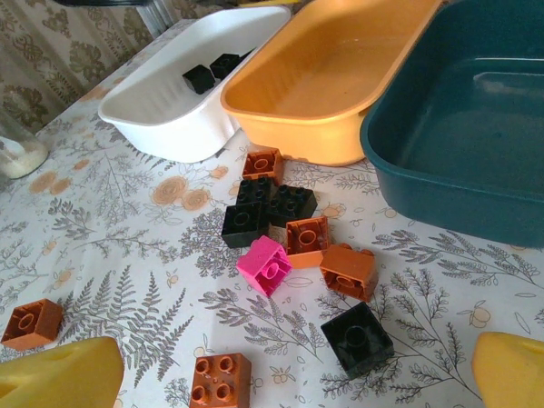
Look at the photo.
[request] When the flower-printed table cover @ (110, 231) is moved to the orange-brown brick @ (221, 386), is the motion up or down in the image? Format: JSON
[reply] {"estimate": "down"}
[request] If the gripper picked up the flower-printed table cover @ (110, 231), would it bring it closer to the camera or farther from the camera to place it at the orange-brown brick @ (221, 386)? Format: JSON
[reply] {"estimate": "closer"}
[request] Should the gripper move to the right or to the left in order to pull away from the orange-brown brick @ (221, 386)? Format: JSON
[reply] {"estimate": "right"}
[request] which way does the flower-printed table cover @ (110, 231) need to move to get to the orange-brown brick @ (221, 386)? left or right? Format: JSON
[reply] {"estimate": "right"}
